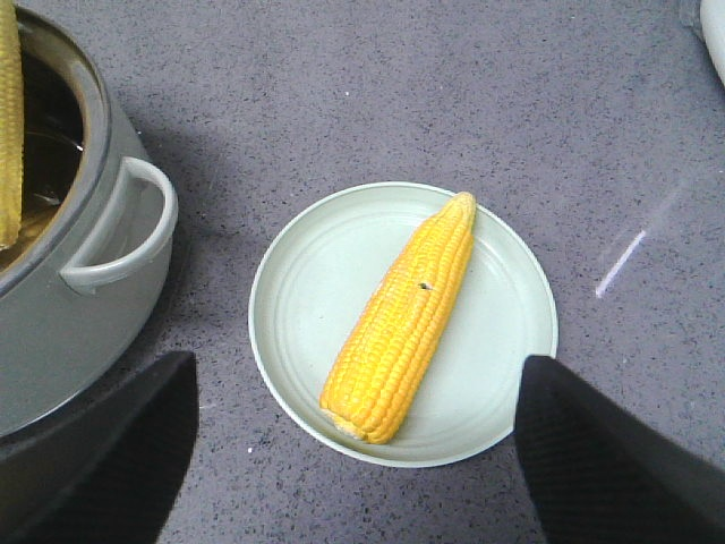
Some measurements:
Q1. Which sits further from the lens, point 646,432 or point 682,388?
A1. point 682,388

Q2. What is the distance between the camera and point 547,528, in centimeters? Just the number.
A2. 10.6

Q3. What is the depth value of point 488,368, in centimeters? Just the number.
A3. 36.0

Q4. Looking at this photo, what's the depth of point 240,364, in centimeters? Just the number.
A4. 36.6

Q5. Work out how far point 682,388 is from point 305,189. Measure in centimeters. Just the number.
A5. 29.6

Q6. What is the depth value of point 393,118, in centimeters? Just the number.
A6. 48.1

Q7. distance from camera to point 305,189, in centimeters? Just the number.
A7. 43.9

